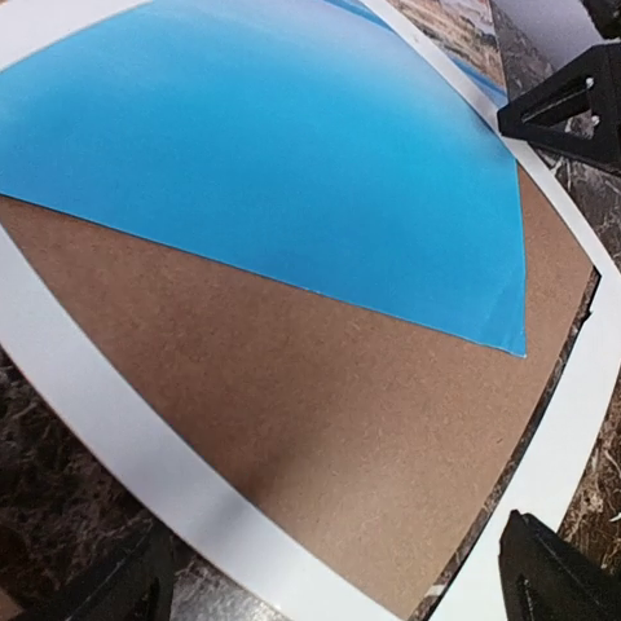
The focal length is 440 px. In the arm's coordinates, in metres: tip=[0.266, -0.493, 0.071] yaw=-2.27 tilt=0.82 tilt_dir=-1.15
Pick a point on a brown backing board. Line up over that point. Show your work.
Brown backing board: at (369, 427)
Going straight down, the gripper lands at: (265, 511)
Error right in the picture ≈ 0.042 m
Error up in the picture ≈ 0.031 m
Picture right, in the arm's axes = (cos(yaw), sin(yaw)) = (cos(-2.27), sin(-2.27)) = (-0.644, -0.765)
Picture up, in the arm's axes = (-sin(yaw), cos(yaw)) = (0.765, -0.644)
Move = error right × picture right + error up × picture up = 0.042 × (-0.644, -0.765) + 0.031 × (0.765, -0.644) = (-0.003, -0.052) m
New position = tip + move = (0.266, -0.493) + (-0.003, -0.052) = (0.263, -0.545) m
Distance to move = √((-0.003)² + (-0.052)²) = 0.052 m
Lined up before moving (within 0.02 m)? 0.052 ≥ 0.02, so no
